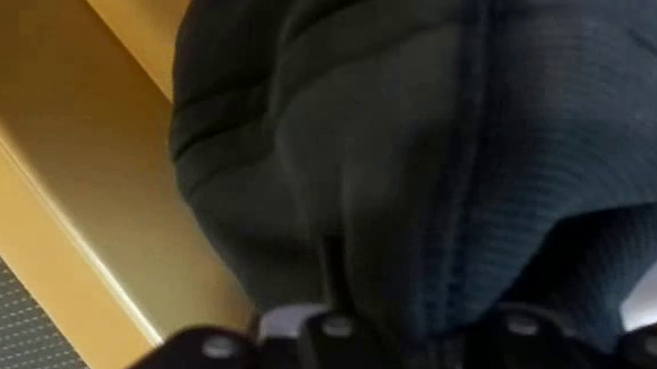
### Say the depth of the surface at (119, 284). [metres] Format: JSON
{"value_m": 0.780}

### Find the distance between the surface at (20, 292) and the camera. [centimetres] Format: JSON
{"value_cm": 169.1}

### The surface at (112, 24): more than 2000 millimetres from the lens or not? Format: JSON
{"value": false}

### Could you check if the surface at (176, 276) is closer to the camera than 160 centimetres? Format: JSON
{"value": true}

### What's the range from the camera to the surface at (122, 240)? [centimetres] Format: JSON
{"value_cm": 80.5}

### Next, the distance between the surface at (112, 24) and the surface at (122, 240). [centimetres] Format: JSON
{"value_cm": 28.2}

